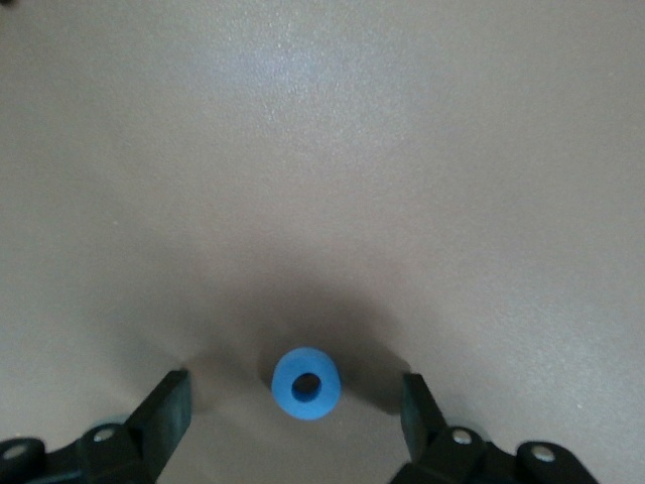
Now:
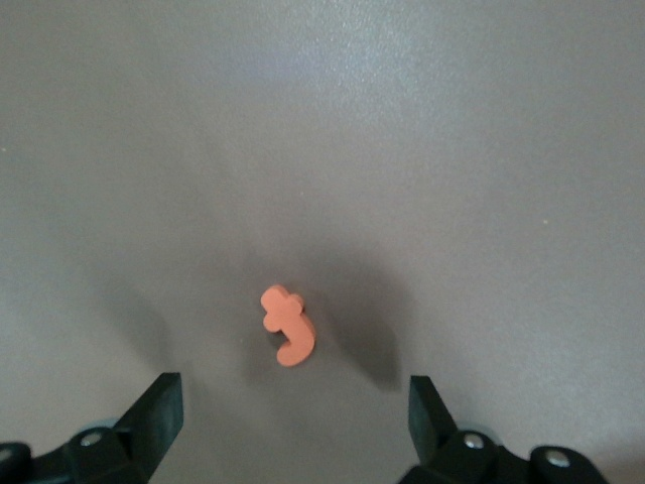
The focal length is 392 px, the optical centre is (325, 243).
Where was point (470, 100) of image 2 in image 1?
[490, 310]
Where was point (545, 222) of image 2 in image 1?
[580, 407]
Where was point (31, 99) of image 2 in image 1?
[41, 381]
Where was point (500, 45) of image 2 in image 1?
[510, 255]
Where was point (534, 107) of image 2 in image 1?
[551, 305]
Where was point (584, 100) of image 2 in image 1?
[596, 291]
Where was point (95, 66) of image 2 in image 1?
[104, 338]
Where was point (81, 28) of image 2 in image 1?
[83, 304]
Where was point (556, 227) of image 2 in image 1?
[591, 410]
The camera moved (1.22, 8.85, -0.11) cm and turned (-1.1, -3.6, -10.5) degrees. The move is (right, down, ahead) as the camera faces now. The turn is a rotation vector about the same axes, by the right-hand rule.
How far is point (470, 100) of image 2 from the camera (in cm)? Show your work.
In image 1: (490, 310)
Lens distortion: small
With the camera's turn undone = (490, 310) rotated by (1.1, 3.6, 10.5) degrees = (504, 336)
Shift in y = 336 - 100 = 236 px
Pixels from centre = 336 - 243 = 93 px
Depth = (focal length × move down - pixels from centre × move ahead) / shift = (392 × 8.85 - 93 × (-0.11)) / 236 = (3469.2 - (-10.23)) / 236 = 3479.43 / 236 = 14.7 cm
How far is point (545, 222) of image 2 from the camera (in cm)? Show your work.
In image 1: (580, 407)
Lens distortion: small
With the camera's turn undone = (580, 407) rotated by (1.1, 3.6, 10.5) degrees = (579, 452)
Shift in y = 452 - 222 = 230 px
Pixels from centre = 452 - 243 = 209 px
Depth = (focal length × move down - pixels from centre × move ahead) / shift = (392 × 8.85 - 209 × (-0.11)) / 230 = (3469.2 - (-22.99)) / 230 = 3492.19 / 230 = 15.2 cm
